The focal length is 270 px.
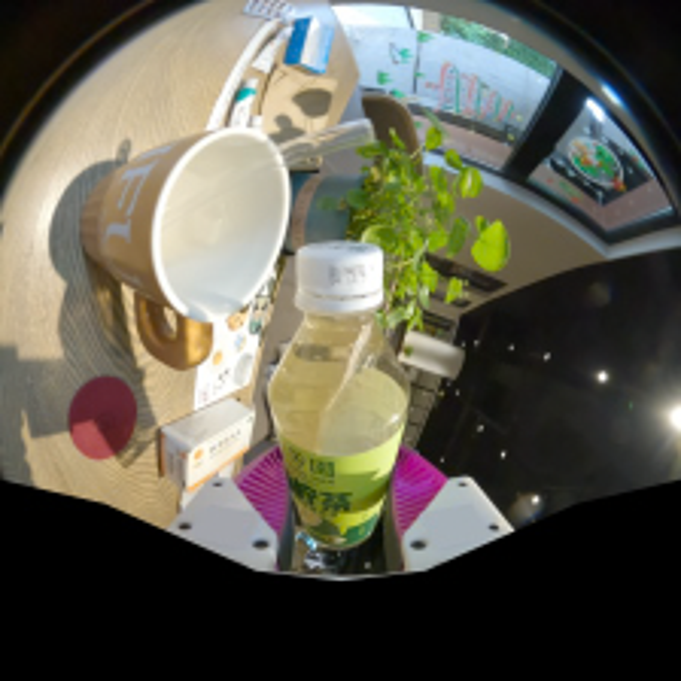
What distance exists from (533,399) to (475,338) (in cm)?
224.4

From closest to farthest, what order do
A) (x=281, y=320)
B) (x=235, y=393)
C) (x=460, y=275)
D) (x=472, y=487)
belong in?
(x=472, y=487), (x=235, y=393), (x=281, y=320), (x=460, y=275)

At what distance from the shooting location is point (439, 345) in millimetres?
4993

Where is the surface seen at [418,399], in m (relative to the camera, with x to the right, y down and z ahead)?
(1.793, 1.437, 6.005)

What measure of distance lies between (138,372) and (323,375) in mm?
217

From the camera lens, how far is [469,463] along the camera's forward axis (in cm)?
352.3

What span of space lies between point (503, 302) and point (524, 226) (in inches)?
101.45

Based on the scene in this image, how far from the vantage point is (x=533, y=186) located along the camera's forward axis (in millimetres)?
1103

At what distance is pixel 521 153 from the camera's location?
877 millimetres

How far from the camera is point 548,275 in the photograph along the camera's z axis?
2100 millimetres

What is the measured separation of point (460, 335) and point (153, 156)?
5966mm

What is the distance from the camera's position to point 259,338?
16.81 inches

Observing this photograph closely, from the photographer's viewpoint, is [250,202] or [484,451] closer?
[250,202]

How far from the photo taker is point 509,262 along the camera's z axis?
2.36 metres

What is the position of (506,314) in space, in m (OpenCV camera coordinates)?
(2.580, -0.384, 3.597)

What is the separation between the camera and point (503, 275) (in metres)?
2.83

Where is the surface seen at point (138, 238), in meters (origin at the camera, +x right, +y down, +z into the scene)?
(-0.069, -0.034, 0.064)

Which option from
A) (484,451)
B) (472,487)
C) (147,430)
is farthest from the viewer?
(484,451)

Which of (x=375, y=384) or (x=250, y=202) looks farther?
(x=250, y=202)

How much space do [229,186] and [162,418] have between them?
25.8cm

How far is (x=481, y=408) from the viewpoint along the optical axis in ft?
12.31

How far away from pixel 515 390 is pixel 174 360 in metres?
3.80

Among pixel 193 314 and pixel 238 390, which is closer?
pixel 193 314
